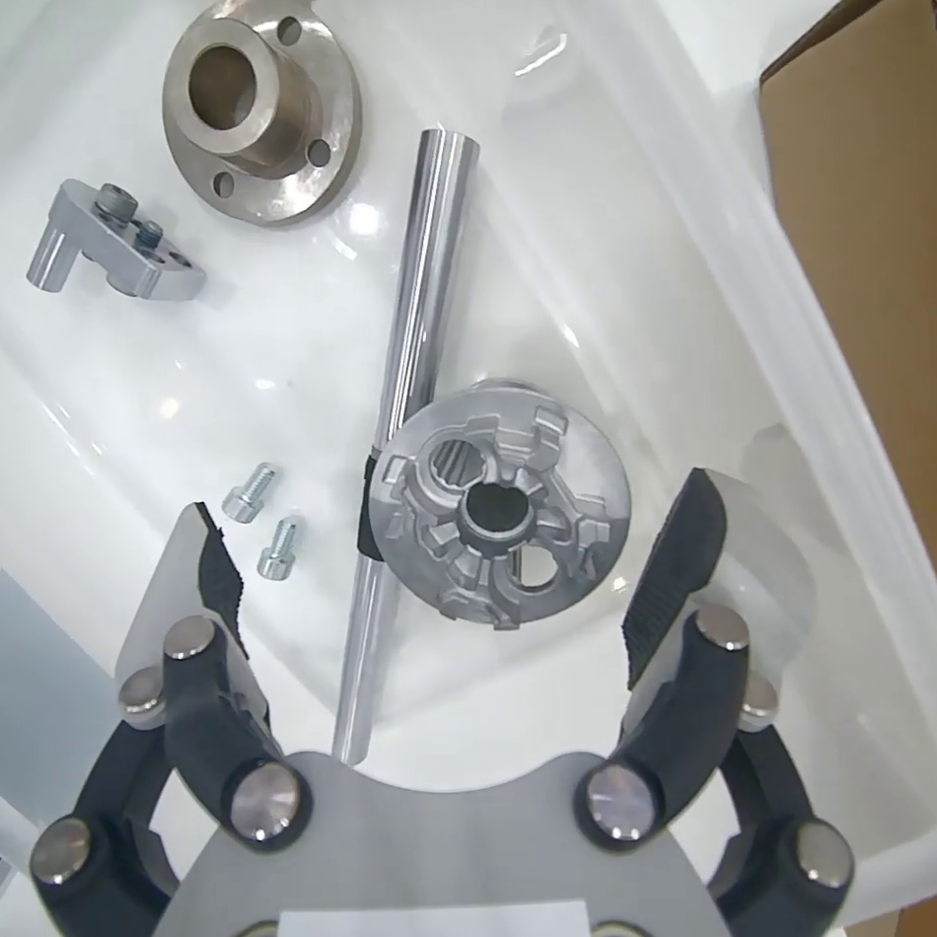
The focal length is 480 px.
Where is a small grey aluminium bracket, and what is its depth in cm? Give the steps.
Pixel: (111, 247)
Endpoints: (114, 288), (122, 189)
Size in pixels = √((122 - 114)² + (288 - 189)²) = 99 px
Actual size ≈ 3.0 cm
Depth = focal length × actual size / size in pixels = 480 × 3.0 / 99 = 14.5 cm
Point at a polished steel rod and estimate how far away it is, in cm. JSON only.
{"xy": [418, 349], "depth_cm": 15.3}
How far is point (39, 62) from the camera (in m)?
0.14
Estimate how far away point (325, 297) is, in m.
0.15
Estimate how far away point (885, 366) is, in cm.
9.3
